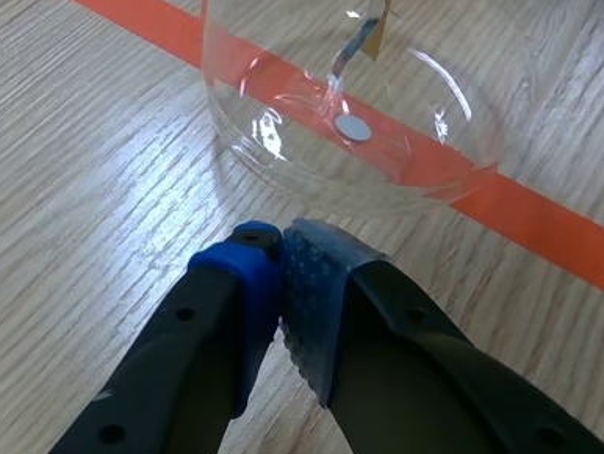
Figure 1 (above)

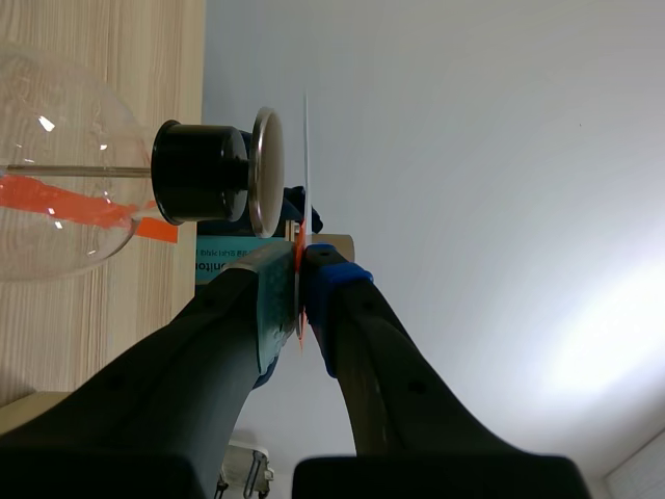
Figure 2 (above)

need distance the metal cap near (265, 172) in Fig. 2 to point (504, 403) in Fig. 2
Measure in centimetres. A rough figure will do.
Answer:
Roughly 198 centimeters in a straight line.
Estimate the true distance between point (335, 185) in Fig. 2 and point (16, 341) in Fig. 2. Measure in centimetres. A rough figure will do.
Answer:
About 92 centimeters, straight-line.
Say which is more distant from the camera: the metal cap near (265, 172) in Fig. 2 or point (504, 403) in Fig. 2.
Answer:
Point (504, 403) in Fig. 2 lies farther out.
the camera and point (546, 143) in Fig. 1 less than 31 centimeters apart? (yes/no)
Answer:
Yes
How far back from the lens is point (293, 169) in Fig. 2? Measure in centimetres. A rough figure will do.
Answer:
Roughly 109 centimeters from the viewpoint.
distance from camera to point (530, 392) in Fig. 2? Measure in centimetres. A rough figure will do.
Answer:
I'd estimate 175 centimeters.
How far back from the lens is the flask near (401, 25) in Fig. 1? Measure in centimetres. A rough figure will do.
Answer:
I'd say 22 centimeters.
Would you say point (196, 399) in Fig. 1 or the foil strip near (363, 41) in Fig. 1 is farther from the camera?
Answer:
That's the foil strip near (363, 41) in Fig. 1.
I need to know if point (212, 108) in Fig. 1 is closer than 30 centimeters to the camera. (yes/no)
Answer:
Yes
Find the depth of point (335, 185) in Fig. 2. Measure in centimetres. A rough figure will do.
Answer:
The depth is 111 centimeters.
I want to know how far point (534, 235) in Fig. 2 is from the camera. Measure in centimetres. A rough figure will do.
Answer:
About 120 centimeters from the camera.
